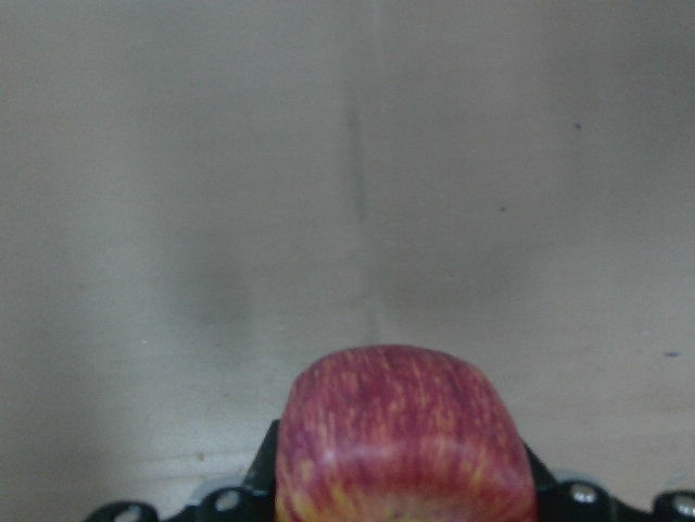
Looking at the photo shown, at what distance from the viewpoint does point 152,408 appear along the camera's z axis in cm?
24.4

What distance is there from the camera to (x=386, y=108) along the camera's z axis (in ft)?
0.754

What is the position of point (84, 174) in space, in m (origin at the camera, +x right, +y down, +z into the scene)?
(-0.123, -0.041, 0.234)

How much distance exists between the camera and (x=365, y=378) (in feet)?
0.464

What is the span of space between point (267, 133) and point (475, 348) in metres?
0.140

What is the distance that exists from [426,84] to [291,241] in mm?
95

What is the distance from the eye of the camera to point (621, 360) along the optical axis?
23.9 cm

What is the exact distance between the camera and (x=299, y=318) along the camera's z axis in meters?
0.239

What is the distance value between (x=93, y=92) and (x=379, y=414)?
0.199m

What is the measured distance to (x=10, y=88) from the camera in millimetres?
231

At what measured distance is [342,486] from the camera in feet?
0.399

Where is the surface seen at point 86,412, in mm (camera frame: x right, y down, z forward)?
(-128, 73, 245)

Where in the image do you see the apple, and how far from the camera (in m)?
[401,435], 0.124 m

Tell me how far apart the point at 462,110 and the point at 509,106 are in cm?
2.2

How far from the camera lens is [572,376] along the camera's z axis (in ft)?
0.789
